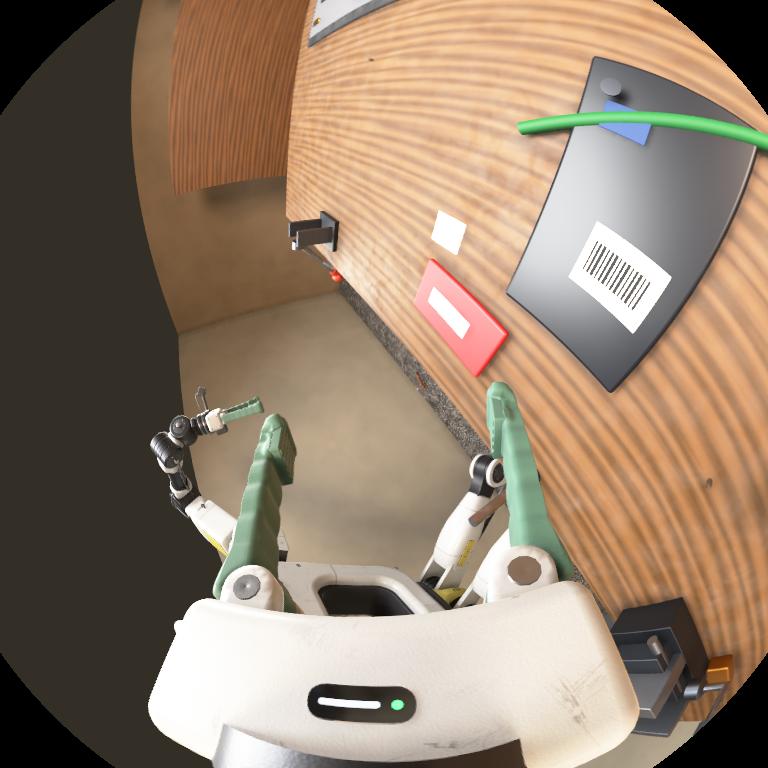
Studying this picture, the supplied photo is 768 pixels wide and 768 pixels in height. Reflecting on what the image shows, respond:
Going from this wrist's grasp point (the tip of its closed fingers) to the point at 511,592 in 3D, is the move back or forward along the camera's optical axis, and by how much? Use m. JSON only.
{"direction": "back", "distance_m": 0.126}

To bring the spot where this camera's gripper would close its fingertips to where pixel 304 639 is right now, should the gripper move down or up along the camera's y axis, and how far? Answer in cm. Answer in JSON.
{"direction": "down", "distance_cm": 2.8}

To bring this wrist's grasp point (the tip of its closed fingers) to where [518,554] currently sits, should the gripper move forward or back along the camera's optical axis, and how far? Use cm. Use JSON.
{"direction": "back", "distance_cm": 11.6}

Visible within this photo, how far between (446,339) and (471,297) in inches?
3.60

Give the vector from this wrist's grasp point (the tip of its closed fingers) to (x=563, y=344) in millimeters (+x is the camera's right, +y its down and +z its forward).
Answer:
(201, -68, 98)

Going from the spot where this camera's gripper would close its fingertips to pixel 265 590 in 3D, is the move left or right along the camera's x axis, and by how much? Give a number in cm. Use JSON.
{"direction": "left", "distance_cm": 3.5}

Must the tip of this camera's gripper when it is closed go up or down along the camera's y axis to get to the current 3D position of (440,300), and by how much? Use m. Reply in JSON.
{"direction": "up", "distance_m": 0.154}

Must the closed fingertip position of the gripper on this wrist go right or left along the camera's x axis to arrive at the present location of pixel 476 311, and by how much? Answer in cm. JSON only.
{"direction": "right", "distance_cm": 12.7}

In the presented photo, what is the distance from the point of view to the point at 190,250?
1.526m

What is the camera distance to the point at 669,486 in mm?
184

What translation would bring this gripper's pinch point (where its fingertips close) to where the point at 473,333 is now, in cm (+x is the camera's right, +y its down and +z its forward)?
(12.8, -9.6, 21.6)

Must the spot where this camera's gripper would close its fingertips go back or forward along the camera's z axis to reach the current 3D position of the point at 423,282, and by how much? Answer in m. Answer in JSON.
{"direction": "forward", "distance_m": 0.271}

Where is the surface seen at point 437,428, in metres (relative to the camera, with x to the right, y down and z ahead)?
(0.346, 0.288, 1.791)

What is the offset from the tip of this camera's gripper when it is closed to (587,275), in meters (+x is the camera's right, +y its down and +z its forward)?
(0.203, -0.132, 0.043)

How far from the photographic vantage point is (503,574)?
55 millimetres

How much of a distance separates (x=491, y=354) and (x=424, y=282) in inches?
6.57

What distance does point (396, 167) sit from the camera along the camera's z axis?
0.401 m

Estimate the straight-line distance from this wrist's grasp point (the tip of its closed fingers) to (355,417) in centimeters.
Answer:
159.2

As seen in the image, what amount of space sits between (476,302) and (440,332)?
9.7 centimetres

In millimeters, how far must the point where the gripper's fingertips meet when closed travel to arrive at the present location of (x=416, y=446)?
1561
